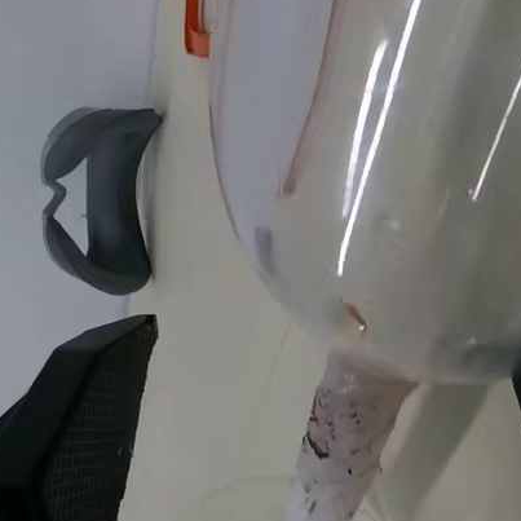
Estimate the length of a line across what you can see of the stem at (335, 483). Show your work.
True size ≈ 1.5 cm
Edges: (296, 468), (363, 495)
Size in the image = √((363 − 296)² + (495 − 468)²) = 72 px
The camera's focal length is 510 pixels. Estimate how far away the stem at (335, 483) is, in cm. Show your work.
Distance from the camera = focal length × true size / size in the image = 510 × 1.5 / 72 = 10.6 cm
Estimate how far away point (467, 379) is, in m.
0.077
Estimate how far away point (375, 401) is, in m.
0.089
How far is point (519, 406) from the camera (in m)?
0.097
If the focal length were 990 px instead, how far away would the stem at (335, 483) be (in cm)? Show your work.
Distance from the camera = focal length × true size / size in the image = 990 × 1.5 / 72 = 20.6 cm
